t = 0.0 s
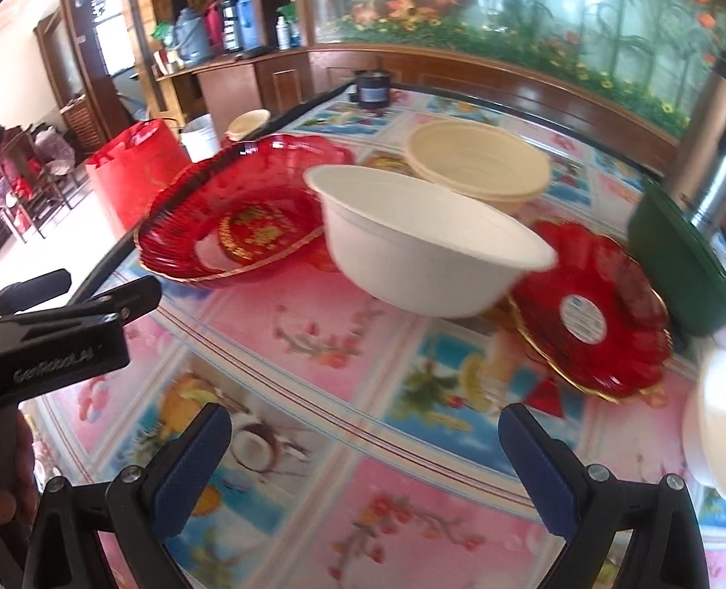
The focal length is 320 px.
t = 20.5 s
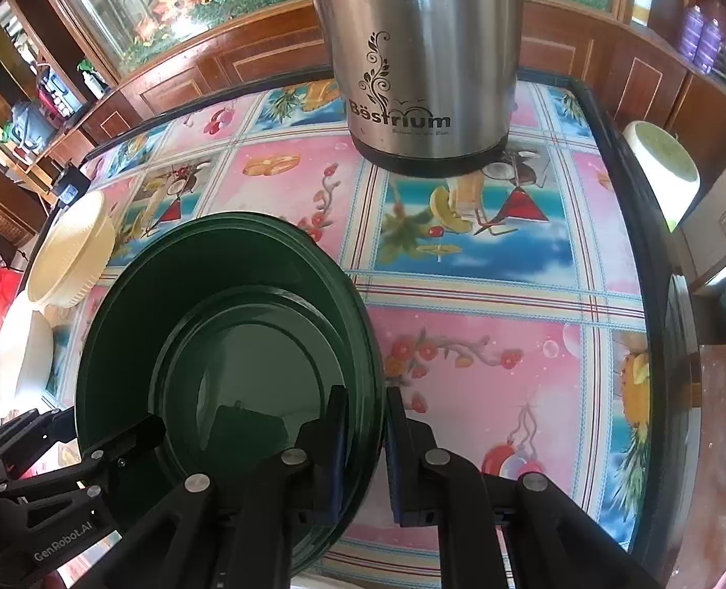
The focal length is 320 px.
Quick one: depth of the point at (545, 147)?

Roughly 0.195 m

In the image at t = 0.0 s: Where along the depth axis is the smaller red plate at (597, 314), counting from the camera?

Roughly 0.201 m

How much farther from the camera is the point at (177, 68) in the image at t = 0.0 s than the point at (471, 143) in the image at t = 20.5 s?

0.977 m

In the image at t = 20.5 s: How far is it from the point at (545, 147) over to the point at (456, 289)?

Roughly 0.145 m

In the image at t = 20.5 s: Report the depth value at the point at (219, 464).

Roughly 0.145 m

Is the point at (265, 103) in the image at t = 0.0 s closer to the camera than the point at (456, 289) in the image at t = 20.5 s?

No

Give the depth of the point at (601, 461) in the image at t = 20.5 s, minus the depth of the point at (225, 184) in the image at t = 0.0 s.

-0.199 m

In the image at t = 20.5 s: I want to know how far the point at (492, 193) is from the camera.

Roughly 0.185 m

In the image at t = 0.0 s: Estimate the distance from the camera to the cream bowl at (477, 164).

Roughly 0.299 m

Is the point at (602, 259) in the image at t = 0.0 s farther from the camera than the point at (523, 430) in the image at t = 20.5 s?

Yes

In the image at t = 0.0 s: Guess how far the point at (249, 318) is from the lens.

Roughly 0.216 m

